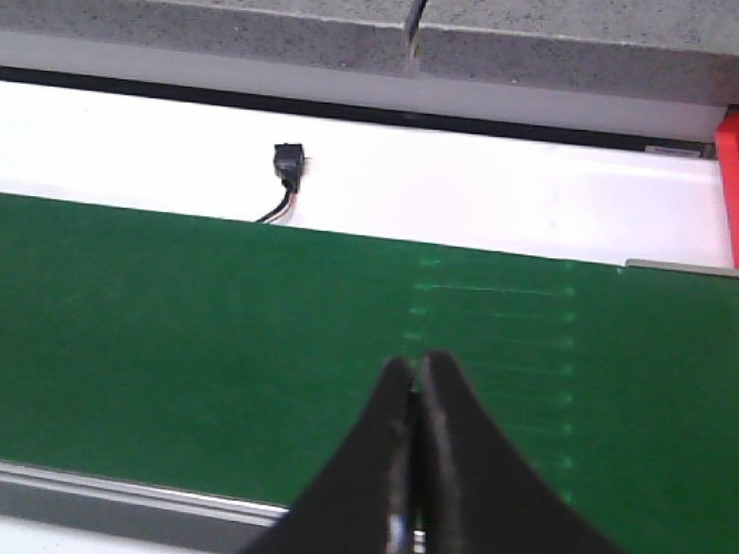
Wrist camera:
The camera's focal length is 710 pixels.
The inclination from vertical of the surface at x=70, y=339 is 90 degrees.
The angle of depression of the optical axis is 52 degrees.
